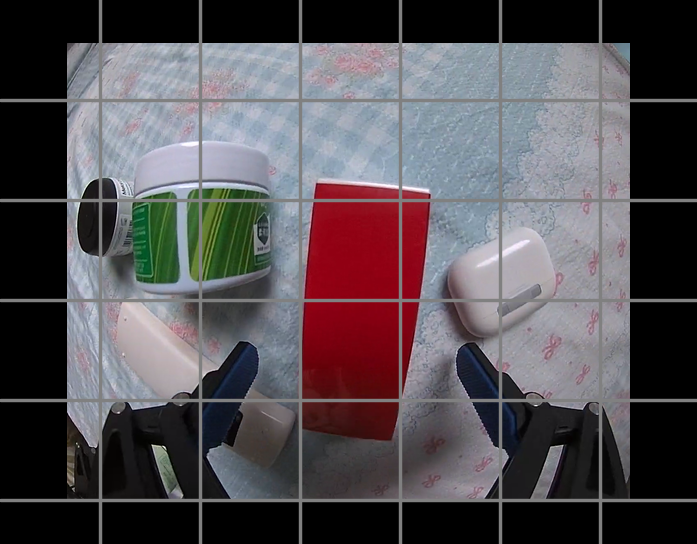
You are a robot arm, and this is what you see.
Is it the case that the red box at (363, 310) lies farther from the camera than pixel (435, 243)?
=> No.
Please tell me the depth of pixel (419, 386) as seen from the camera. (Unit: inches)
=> 5.0 inches.
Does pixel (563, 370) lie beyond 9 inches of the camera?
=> No.
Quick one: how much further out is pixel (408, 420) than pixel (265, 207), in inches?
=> 1.0 inches.
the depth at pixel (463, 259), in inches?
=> 4.3 inches.
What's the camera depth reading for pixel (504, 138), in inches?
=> 4.2 inches.
